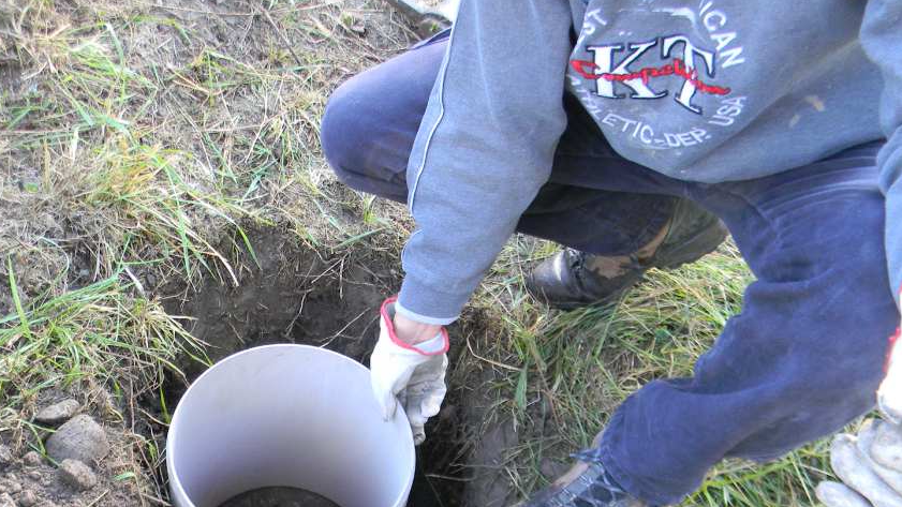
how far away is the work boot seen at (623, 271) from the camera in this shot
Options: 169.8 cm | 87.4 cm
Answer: 169.8 cm
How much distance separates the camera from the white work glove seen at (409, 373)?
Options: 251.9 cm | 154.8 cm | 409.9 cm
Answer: 154.8 cm
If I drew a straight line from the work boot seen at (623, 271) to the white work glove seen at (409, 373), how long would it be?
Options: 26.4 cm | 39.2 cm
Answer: 39.2 cm
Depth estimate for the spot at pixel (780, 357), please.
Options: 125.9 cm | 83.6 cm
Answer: 125.9 cm
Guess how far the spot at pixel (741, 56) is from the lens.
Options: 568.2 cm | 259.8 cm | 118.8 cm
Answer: 118.8 cm
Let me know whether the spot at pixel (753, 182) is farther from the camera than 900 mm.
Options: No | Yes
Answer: Yes
